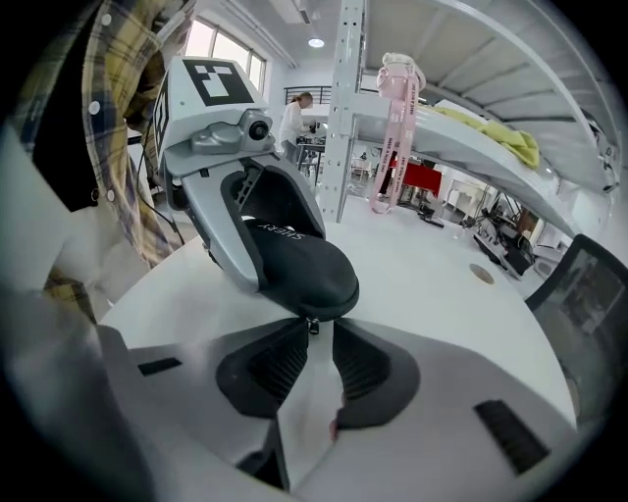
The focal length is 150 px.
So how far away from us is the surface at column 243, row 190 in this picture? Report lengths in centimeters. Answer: 14.2
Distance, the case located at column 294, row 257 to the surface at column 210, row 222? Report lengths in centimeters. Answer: 7.3
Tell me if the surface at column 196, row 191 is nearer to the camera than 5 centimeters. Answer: No
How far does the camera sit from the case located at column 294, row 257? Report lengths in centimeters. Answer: 12.1
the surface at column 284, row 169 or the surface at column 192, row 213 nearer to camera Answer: surface at column 192, row 213
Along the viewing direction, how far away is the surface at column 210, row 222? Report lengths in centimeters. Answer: 9.8
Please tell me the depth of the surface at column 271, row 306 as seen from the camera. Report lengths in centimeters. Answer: 13.0
